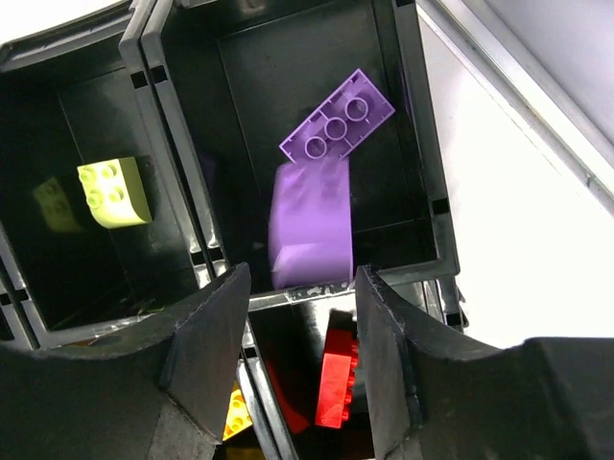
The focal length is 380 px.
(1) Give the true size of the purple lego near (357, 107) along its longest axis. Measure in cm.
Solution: 5.6 cm
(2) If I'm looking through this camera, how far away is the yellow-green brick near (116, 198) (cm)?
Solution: 25.1 cm
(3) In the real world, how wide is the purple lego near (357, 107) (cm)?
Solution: 3.2 cm
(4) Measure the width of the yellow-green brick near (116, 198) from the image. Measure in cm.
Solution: 3.7 cm
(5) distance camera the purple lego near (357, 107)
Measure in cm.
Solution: 21.4 cm
